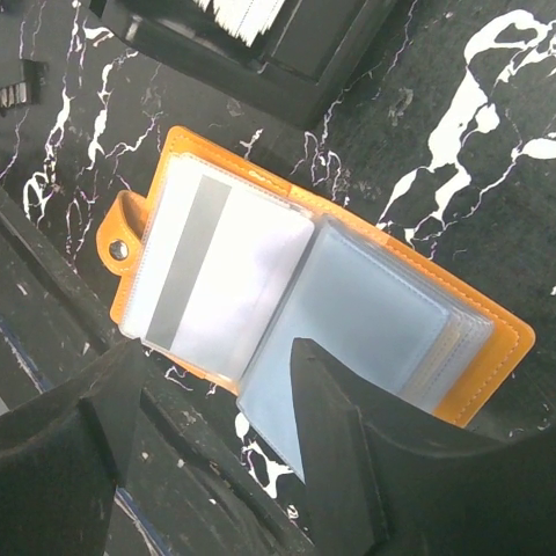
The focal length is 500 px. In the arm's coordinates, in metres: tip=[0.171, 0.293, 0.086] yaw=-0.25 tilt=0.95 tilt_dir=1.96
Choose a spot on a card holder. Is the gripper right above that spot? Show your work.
Card holder: at (458, 393)
Spot straight below the gripper: (311, 313)
Error right in the image ≈ 0.053 m
Error up in the image ≈ -0.021 m
Image right, in the arm's axes = (cos(yaw), sin(yaw)) = (cos(-0.25), sin(-0.25)) = (0.969, -0.247)
Image up, in the arm's axes = (-sin(yaw), cos(yaw)) = (0.247, 0.969)
Move = error right · image right + error up · image up = 0.053 · (0.969, -0.247) + (-0.021) · (0.247, 0.969) = (0.046, -0.033) m
Goal = tip + move = (0.171, 0.293) + (0.046, -0.033) = (0.217, 0.260) m
Length of the move = √(0.046² + (-0.033)²) = 0.057 m
Lined up (within 0.02 m)? 0.057 ≥ 0.02, so no
